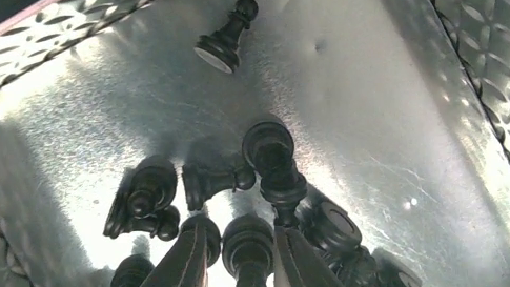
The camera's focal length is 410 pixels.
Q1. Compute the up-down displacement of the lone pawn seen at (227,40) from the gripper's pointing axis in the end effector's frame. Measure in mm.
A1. 35 millimeters up.

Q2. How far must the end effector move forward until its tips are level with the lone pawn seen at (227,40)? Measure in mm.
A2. About 53 millimeters.

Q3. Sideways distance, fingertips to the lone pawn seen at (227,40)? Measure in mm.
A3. 4 millimeters left.

